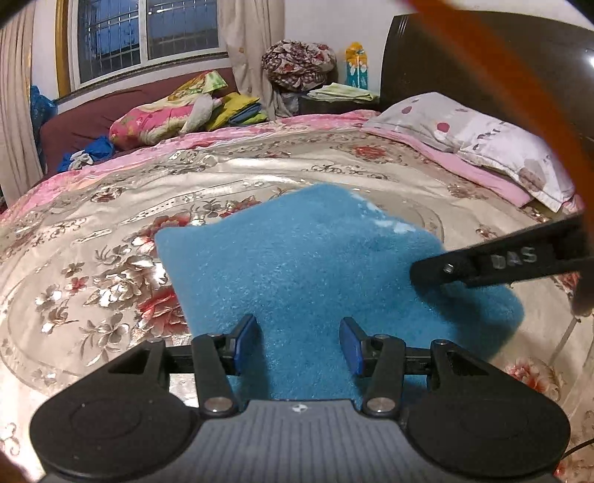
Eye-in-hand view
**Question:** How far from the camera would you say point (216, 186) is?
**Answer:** 50.9 cm

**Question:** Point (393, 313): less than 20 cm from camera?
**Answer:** Yes

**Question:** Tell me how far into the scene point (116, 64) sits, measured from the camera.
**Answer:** 145.4 cm

